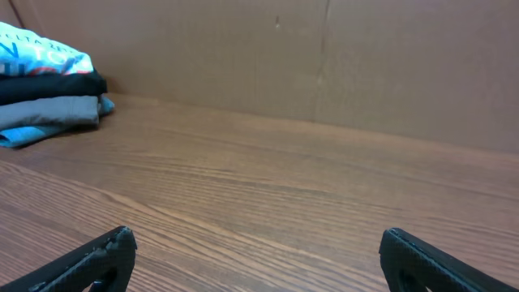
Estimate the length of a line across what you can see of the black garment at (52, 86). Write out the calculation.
True size ≈ 5.0 cm
Endpoints: (52, 73), (53, 96)
Size in pixels = √((53 - 52)² + (96 - 73)²) = 23 px
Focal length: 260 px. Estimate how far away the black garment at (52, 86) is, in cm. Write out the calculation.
Depth = focal length · true size / size in pixels = 260 · 5.0 / 23 = 56.5 cm
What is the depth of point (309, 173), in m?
0.445
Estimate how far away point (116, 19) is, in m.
0.689
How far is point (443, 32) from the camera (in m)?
0.468
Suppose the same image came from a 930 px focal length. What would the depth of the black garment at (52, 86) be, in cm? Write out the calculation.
Depth = focal length · true size / size in pixels = 930 · 5.0 / 23 = 202.2 cm
